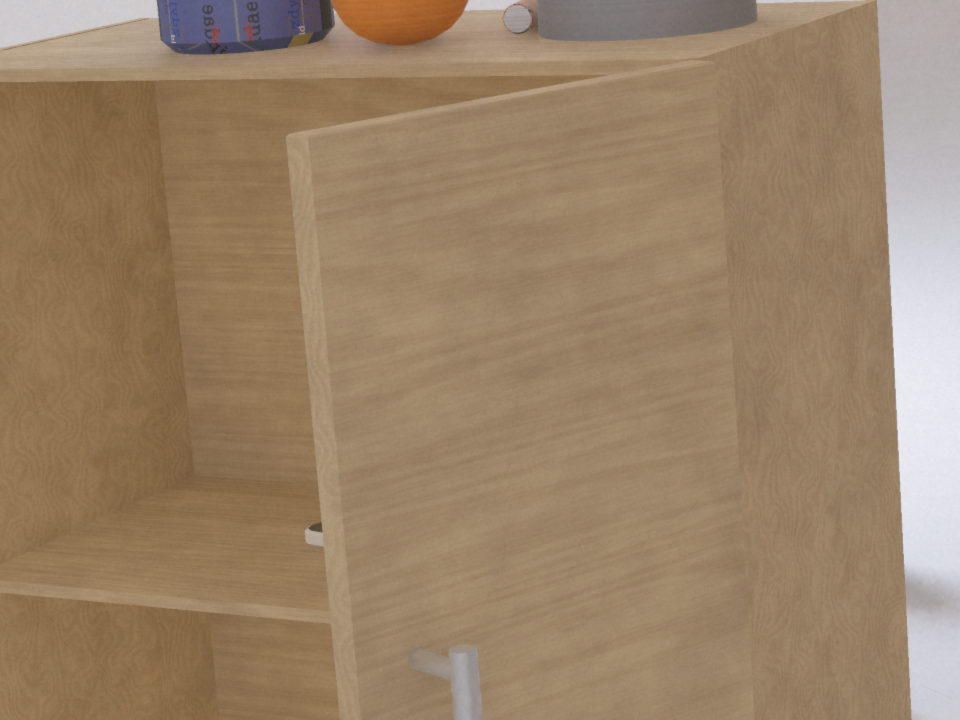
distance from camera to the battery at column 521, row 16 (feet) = 4.5
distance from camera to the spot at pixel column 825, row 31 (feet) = 4.4
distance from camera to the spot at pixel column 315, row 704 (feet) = 5.4
